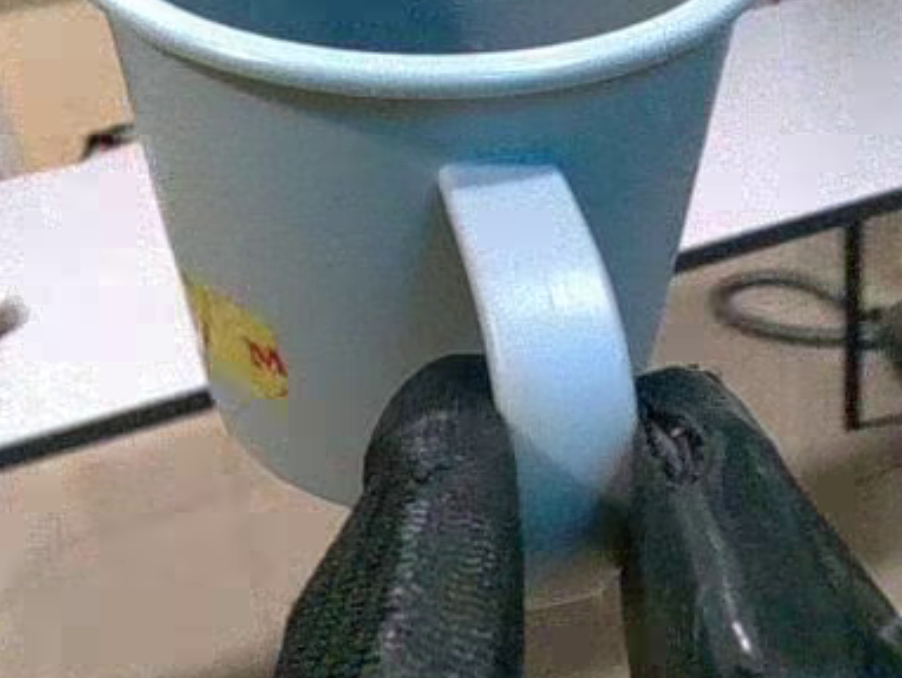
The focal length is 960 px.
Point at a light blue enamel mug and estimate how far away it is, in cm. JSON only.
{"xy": [421, 27], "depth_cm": 15.3}
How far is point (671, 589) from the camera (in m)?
0.067
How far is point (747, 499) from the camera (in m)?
0.070
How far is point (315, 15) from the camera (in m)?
0.147
